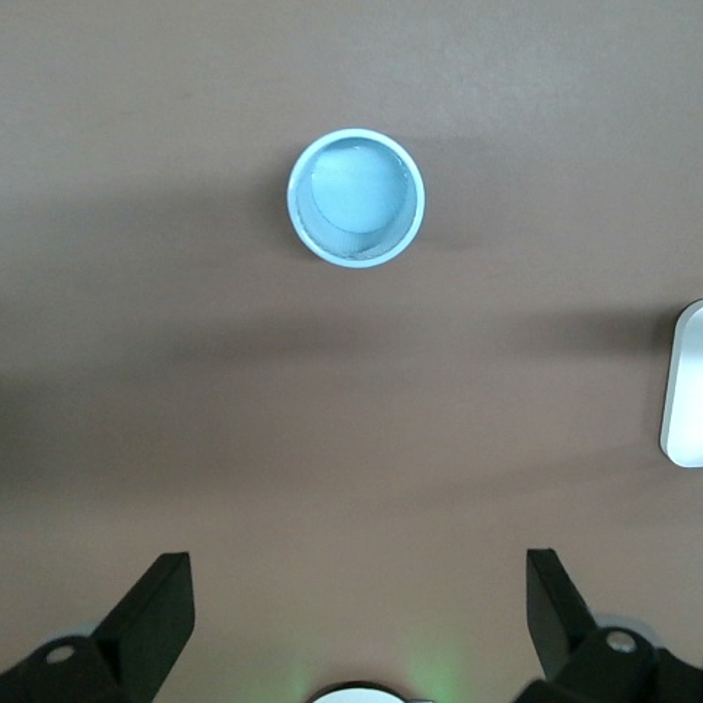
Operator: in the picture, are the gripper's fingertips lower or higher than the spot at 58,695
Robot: higher
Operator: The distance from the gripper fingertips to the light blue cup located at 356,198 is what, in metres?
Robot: 0.349
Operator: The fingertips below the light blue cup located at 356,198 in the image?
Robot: yes
